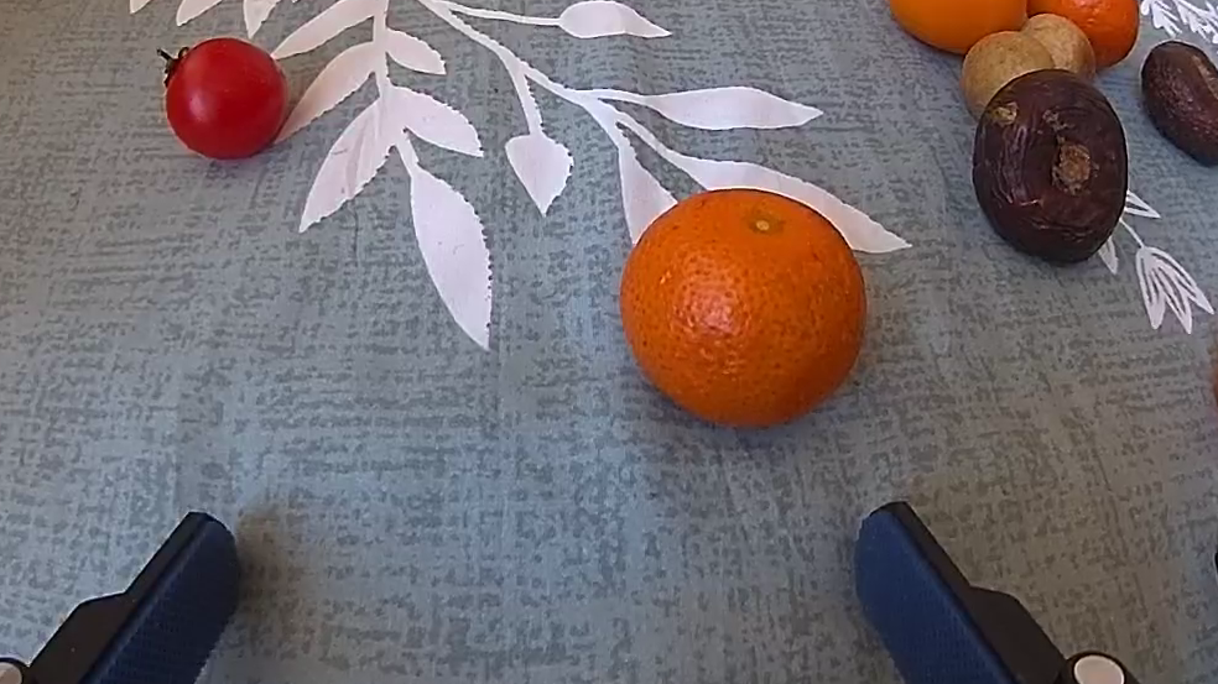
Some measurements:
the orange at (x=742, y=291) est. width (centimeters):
3.8
